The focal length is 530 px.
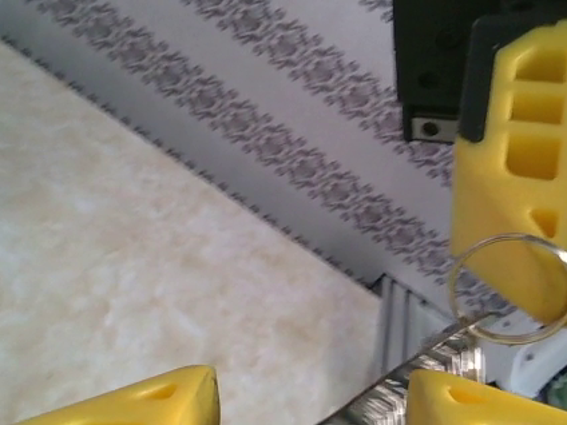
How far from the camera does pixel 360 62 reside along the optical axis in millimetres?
698

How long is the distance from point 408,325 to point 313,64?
0.389m

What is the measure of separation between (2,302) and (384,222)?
20.44 inches

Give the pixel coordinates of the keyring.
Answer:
[476, 330]

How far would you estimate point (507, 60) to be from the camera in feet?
0.377

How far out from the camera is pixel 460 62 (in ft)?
0.501

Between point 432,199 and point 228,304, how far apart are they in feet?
1.137

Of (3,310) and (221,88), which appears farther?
(221,88)

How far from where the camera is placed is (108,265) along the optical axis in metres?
0.531

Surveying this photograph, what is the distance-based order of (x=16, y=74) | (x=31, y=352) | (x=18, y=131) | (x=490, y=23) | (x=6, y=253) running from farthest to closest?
(x=16, y=74), (x=18, y=131), (x=6, y=253), (x=31, y=352), (x=490, y=23)

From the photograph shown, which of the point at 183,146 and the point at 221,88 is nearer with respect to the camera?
the point at 221,88

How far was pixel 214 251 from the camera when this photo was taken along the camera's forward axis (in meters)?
0.638

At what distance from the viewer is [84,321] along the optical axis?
46.7 centimetres

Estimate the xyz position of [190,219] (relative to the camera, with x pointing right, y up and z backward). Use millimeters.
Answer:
(-114, -9, -658)

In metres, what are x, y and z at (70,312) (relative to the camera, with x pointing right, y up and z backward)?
(-0.185, -0.086, -0.466)

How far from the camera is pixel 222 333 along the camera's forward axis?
1.784 ft

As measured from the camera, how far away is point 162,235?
60.7 centimetres

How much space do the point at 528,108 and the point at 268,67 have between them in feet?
2.133
